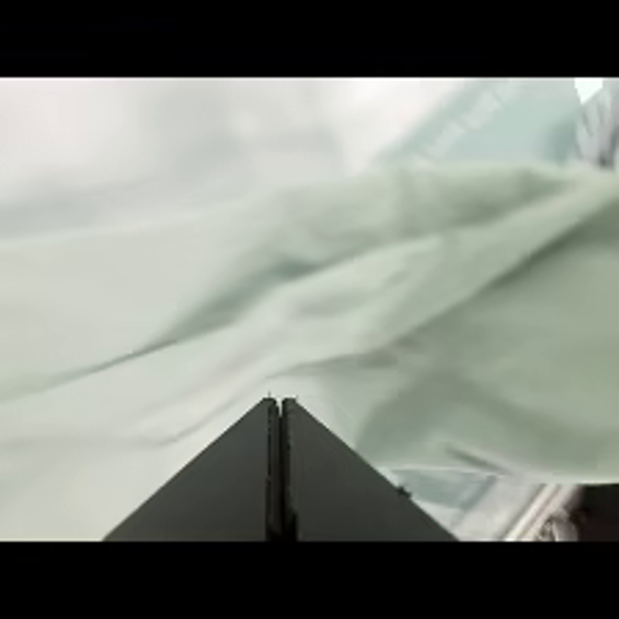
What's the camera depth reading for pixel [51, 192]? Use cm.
24.5 centimetres.
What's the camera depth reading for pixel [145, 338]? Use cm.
28.7 centimetres.
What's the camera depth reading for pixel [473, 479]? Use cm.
46.4 centimetres.
